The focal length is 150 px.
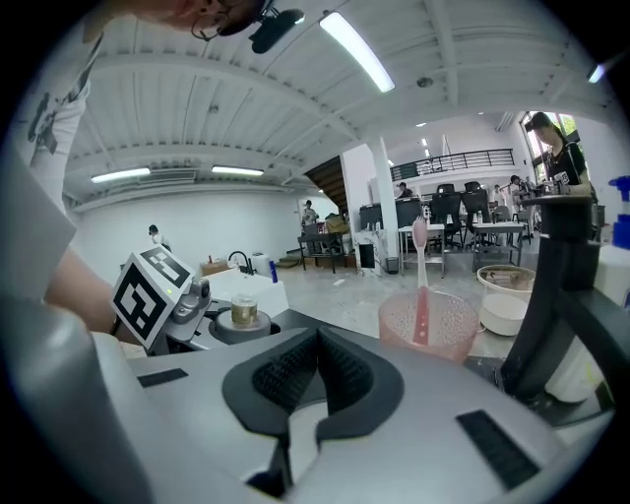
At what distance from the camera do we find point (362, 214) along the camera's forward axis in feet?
10.836

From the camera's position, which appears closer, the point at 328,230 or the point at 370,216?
the point at 370,216

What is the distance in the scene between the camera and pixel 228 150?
2.488 m

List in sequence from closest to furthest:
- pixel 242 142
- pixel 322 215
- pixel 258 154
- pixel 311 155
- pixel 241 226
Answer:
1. pixel 242 142
2. pixel 258 154
3. pixel 311 155
4. pixel 241 226
5. pixel 322 215

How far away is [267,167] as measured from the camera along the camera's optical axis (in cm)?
343.3

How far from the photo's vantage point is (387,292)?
6.928ft

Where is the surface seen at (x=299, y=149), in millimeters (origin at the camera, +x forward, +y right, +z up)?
(3189, -429, 2500)

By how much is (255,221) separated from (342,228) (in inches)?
112.87

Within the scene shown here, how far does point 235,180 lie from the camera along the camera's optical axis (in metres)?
4.057

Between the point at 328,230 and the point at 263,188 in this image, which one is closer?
the point at 328,230

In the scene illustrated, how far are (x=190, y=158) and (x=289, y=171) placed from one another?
2.758 metres

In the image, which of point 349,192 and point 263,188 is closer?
point 349,192

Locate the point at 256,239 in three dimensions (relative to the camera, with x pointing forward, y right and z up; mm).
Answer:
(4747, -2033, 406)

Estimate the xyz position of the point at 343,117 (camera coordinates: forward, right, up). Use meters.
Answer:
(2.246, 0.488, 2.559)

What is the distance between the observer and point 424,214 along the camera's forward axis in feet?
7.855

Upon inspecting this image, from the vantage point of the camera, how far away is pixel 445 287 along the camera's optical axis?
5.774 feet

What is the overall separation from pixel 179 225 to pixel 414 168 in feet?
34.670

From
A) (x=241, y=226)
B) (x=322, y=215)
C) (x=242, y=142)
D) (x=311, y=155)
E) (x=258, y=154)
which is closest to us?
(x=242, y=142)

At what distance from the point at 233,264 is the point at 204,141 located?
2.826m

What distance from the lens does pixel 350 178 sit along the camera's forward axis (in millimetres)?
3389

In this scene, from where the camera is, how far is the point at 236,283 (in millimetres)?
1511

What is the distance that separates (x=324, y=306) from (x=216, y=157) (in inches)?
138.28

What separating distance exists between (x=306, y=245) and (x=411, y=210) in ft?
10.302
